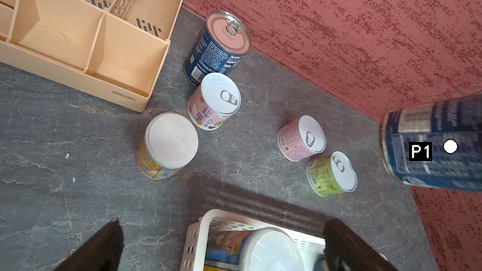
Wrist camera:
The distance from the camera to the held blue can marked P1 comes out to 18.1cm.
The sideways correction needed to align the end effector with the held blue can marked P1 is 19.8cm to the right.
